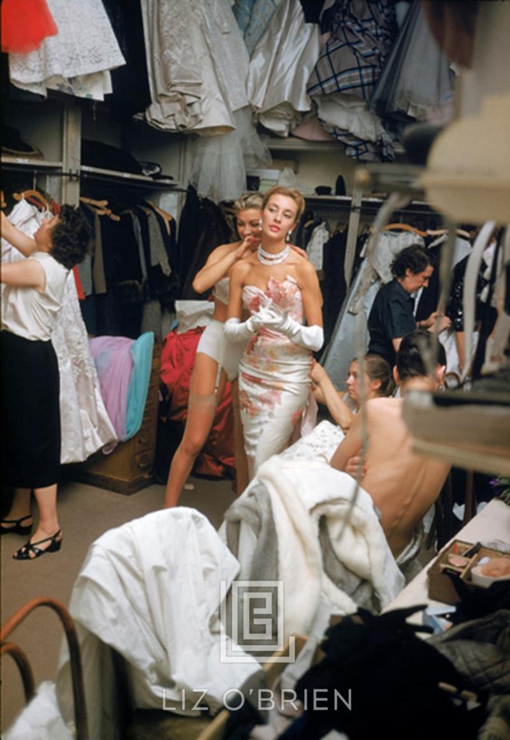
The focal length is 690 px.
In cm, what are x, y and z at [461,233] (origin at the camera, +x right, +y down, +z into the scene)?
(89, -59, 294)

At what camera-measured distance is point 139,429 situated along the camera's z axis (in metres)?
2.11

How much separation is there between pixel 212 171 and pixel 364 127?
2.17 ft

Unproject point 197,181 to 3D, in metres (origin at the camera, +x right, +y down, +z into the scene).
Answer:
(-0.25, -0.81, 2.95)

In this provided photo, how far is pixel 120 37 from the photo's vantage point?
7.40ft

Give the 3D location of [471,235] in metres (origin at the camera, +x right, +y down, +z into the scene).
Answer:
(0.85, -0.52, 2.68)

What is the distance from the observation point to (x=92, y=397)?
6.64ft

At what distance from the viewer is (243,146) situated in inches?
117

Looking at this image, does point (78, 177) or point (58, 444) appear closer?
point (58, 444)

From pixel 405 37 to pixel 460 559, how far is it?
1.99 meters

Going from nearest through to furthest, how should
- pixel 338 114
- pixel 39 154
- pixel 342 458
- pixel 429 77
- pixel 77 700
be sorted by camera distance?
pixel 77 700 → pixel 342 458 → pixel 39 154 → pixel 429 77 → pixel 338 114

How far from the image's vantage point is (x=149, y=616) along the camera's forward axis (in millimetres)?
924

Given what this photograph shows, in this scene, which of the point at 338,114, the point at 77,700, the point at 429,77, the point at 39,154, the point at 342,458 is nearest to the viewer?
the point at 77,700

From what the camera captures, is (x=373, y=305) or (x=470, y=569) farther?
(x=373, y=305)

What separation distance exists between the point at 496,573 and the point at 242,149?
7.47 ft

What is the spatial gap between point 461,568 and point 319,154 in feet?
8.78

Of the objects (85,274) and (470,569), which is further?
(85,274)

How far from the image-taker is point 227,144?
9.43ft

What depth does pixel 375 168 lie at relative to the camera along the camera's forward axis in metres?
0.43

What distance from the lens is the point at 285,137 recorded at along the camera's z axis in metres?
3.17

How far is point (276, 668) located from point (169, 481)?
3.95 ft

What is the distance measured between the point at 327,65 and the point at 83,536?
2228 millimetres

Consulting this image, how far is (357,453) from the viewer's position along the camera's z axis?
1.53 metres
